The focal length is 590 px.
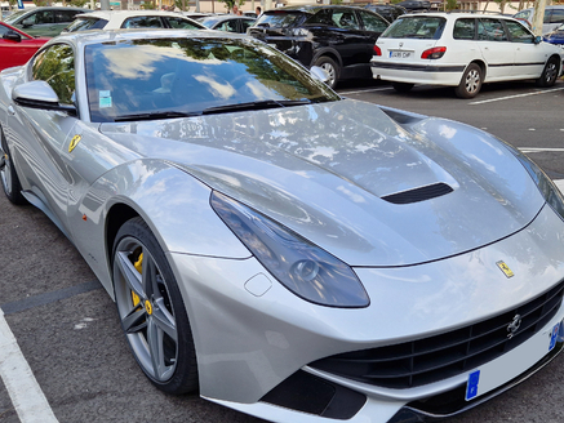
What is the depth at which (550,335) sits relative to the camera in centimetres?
214

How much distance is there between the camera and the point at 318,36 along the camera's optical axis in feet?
36.3

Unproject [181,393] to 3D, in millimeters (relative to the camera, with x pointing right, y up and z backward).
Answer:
(-370, -672, -2197)

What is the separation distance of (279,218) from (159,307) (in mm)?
582

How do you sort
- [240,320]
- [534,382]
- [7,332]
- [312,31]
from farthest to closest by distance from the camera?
[312,31]
[7,332]
[534,382]
[240,320]

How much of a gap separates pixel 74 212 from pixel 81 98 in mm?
593

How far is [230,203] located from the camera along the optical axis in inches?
81.5

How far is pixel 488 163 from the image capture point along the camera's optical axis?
9.09 feet

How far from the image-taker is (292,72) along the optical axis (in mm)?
3652

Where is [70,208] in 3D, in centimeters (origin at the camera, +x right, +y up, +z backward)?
(-103, 2, -291)

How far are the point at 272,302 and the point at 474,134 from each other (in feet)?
6.15

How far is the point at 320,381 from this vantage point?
180 centimetres

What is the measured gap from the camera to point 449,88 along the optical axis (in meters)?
12.0

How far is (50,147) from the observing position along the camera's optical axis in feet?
10.5

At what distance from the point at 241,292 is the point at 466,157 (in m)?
1.52

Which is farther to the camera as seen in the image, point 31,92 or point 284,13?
point 284,13

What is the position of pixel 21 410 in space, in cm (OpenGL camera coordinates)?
(-96, -74, -222)

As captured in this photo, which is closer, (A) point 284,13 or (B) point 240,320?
(B) point 240,320

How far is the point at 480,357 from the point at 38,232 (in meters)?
3.11

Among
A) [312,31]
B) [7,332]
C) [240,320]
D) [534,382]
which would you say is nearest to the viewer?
[240,320]

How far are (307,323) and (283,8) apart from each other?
10972 mm

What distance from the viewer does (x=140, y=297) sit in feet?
7.70
